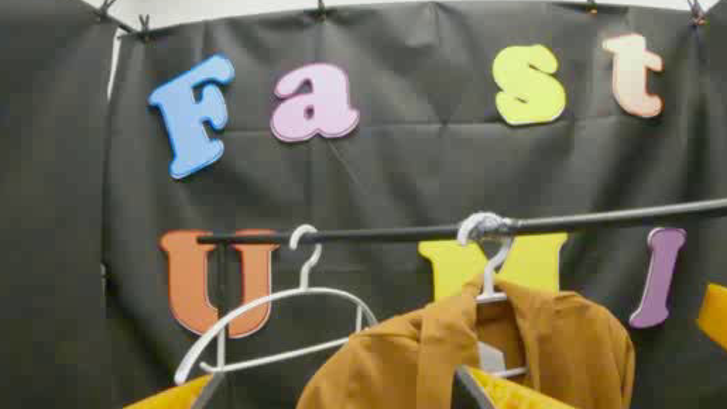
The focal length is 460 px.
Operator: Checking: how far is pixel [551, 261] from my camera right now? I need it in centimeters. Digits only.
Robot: 88.1
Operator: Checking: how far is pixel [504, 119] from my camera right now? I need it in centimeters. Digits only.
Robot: 95.3
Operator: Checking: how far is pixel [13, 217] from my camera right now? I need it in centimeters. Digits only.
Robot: 72.2
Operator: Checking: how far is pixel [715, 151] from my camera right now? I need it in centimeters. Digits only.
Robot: 82.0
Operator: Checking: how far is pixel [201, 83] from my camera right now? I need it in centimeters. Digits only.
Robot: 103.1
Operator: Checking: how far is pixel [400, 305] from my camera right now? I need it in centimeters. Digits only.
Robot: 92.7
